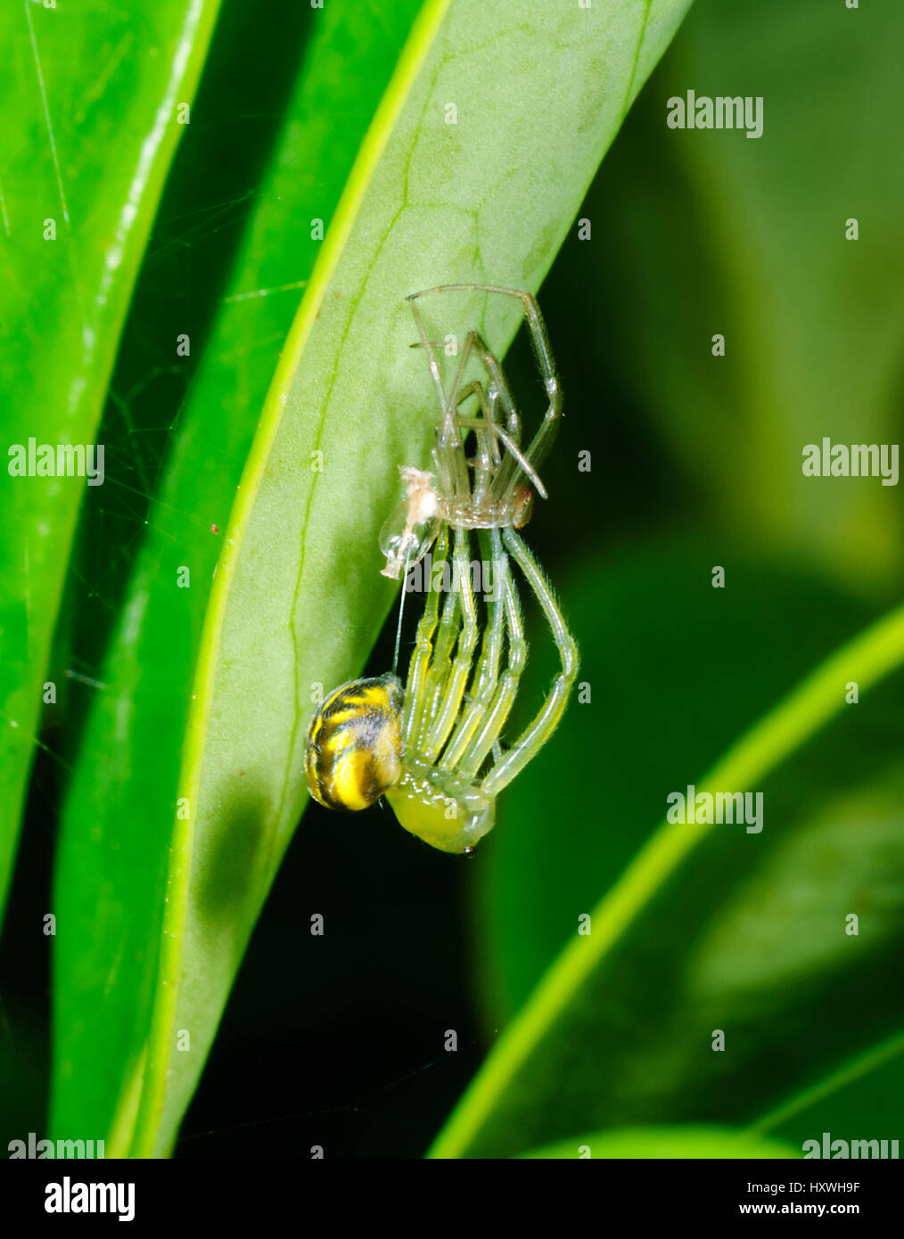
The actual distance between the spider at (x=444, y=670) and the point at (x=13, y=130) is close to one inch.
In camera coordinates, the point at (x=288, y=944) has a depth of two inches.
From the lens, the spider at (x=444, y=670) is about two inches away.
